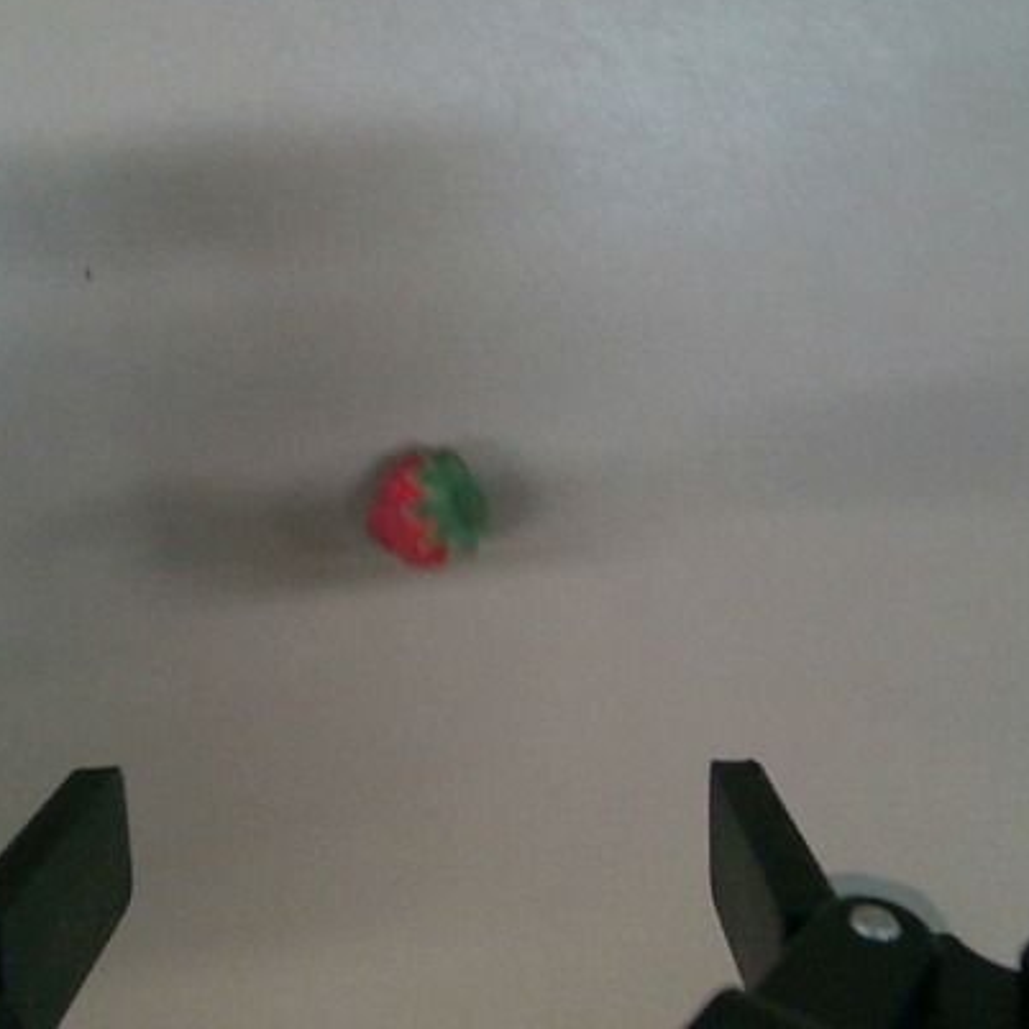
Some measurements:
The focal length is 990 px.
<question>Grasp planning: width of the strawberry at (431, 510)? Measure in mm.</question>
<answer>The strawberry at (431, 510): about 30 millimeters.</answer>
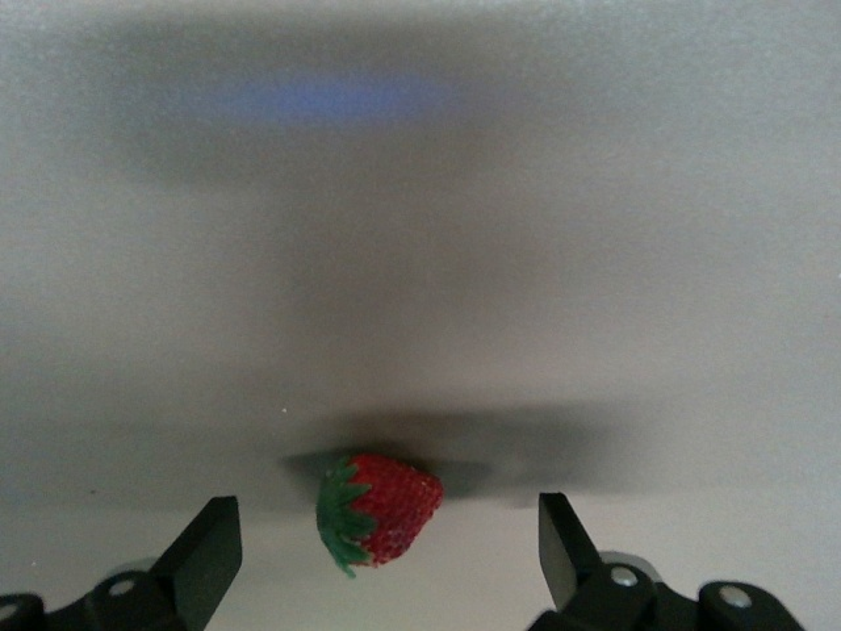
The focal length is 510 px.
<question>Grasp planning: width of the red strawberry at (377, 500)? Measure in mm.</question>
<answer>The red strawberry at (377, 500): about 31 millimeters.</answer>
